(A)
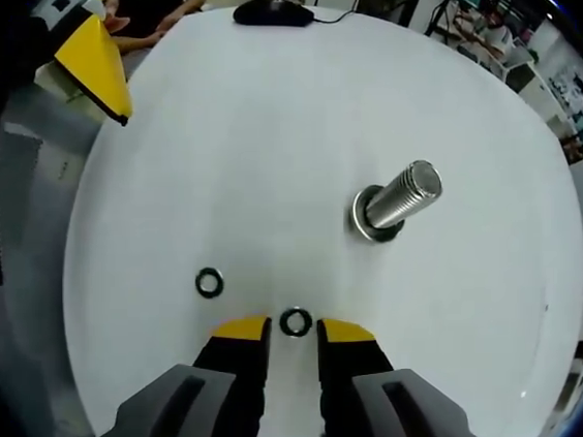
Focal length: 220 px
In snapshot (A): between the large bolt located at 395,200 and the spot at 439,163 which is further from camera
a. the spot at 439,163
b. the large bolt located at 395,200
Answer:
a
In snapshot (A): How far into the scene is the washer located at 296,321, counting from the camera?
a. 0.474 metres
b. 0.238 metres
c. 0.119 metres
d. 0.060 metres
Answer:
c
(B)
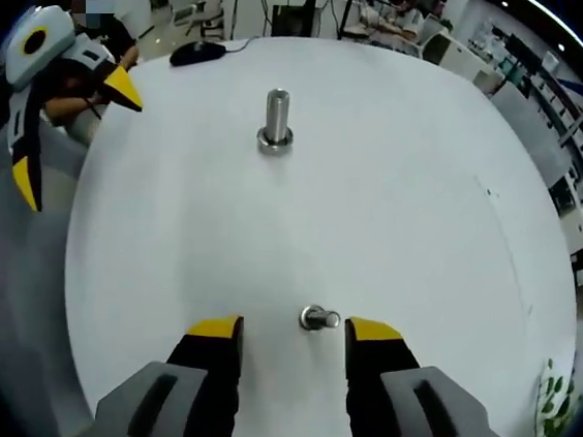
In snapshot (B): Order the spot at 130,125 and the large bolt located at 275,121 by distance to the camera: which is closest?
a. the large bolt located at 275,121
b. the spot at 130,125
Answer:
a
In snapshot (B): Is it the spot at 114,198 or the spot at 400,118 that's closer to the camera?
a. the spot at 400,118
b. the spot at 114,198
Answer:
b
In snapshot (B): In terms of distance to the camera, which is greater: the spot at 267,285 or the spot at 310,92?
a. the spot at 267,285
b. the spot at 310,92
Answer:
b
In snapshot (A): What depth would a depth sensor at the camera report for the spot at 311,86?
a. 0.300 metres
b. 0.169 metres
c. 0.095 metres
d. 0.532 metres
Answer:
b
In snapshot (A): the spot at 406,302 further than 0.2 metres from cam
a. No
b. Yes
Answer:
a
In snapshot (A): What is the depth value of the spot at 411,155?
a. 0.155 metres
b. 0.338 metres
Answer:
a
